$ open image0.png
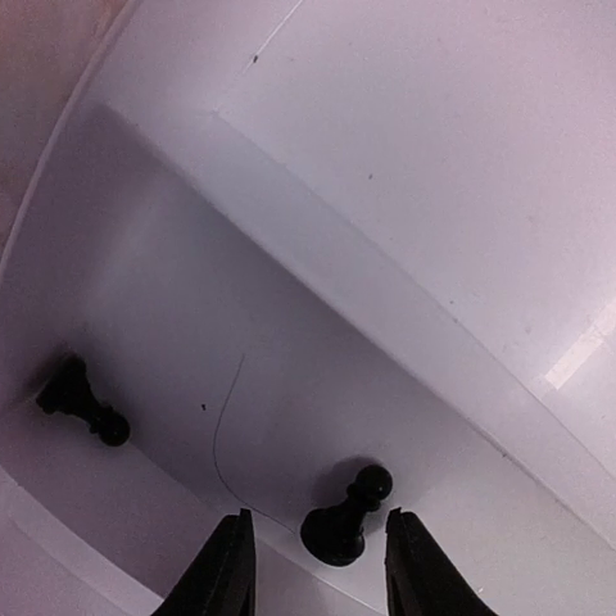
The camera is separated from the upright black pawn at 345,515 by 10.0 cm.
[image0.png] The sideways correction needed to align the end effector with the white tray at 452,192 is 2.3 cm to the right.
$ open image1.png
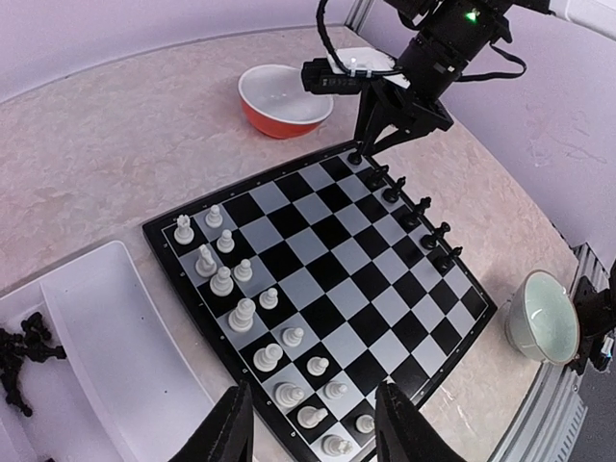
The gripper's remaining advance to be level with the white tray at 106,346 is 10.6 cm.
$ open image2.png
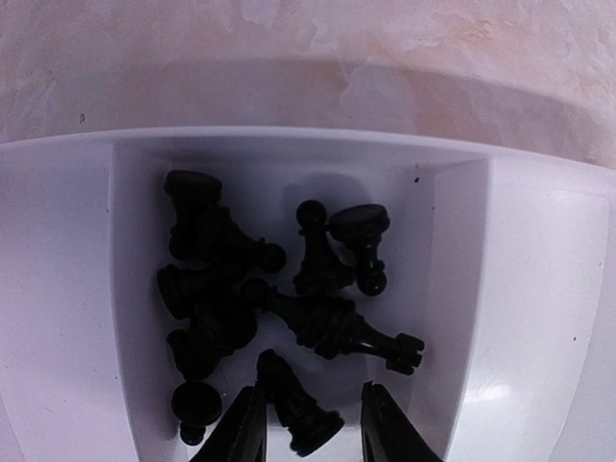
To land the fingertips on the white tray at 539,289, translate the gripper 7.8 cm to the right, 2.6 cm up and 1.6 cm forward.
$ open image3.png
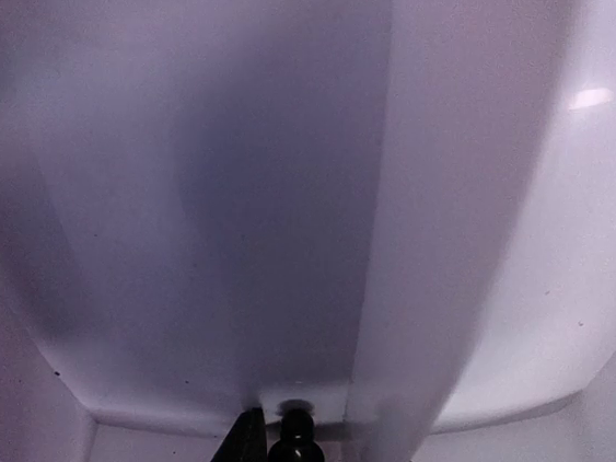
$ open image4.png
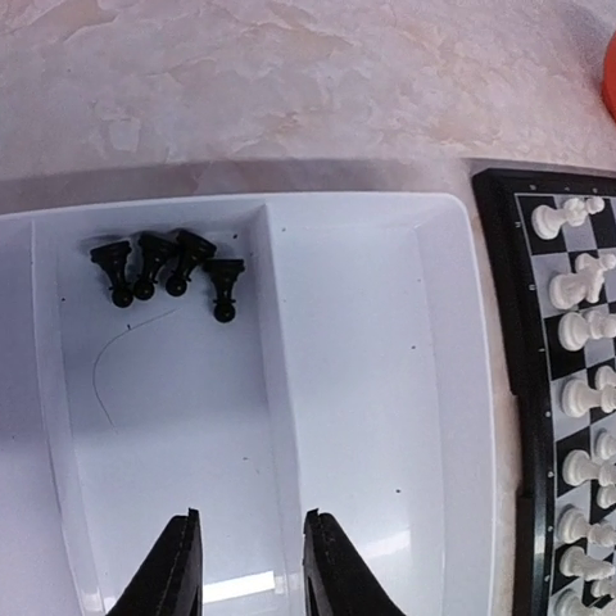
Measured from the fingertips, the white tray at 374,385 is 10.7 cm away.
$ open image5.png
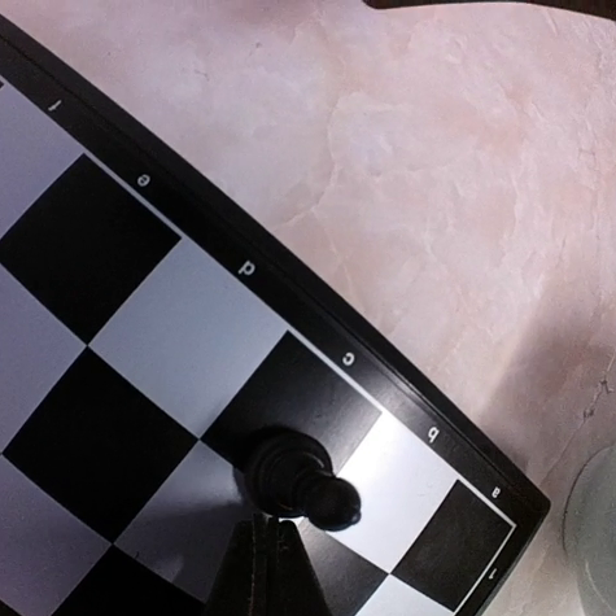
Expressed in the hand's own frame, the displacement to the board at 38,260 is 4.9 cm to the left, 5.7 cm up and 2.6 cm forward.
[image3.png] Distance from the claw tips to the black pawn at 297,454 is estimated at 0.9 cm.
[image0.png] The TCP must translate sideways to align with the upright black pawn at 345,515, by 0.6 cm to the right.
